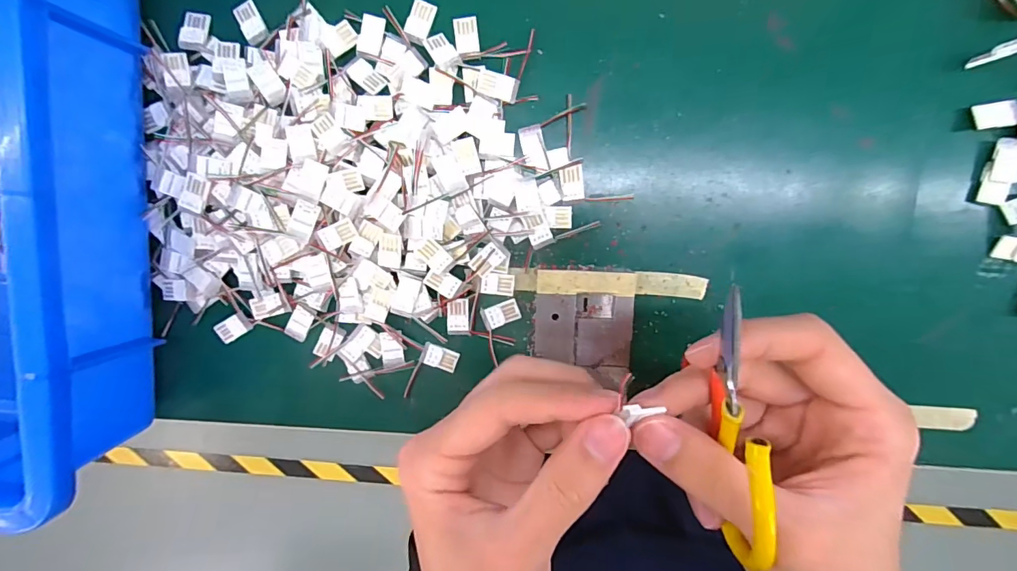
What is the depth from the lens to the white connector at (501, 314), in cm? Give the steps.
Edges: (483, 321), (519, 307)
Physical size across the view ≈ 2.0 cm
Size in pixels = sqrt((519 - 483)^2 + (321 - 307)^2) = 39 px
Focal length ≈ 470 px
Depth = focal length * physical size / size in pixels = 470 * 2.0 / 39 = 24.1 cm
